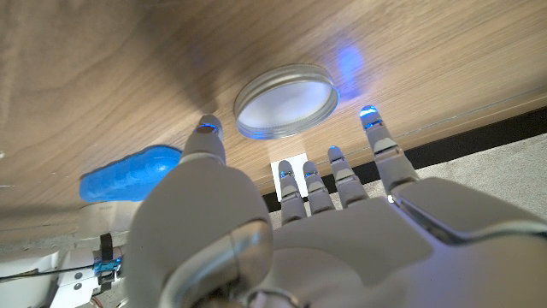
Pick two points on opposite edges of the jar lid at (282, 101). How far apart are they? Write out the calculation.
Real span ≈ 7.7 cm
Edge pixels: (235, 118), (333, 85)
Span in the image = √((333 - 235)² + (118 - 85)²) = 103 px
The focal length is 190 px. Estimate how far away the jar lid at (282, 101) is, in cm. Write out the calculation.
Depth = focal length × real span / span in the image = 190 × 7.7 / 103 = 14.2 cm
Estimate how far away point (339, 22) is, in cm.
10.2
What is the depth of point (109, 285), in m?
0.29
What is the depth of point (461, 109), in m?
0.30
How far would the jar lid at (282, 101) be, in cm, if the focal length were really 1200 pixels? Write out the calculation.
Depth = focal length × real span / span in the image = 1200 × 7.7 / 103 = 89.7 cm
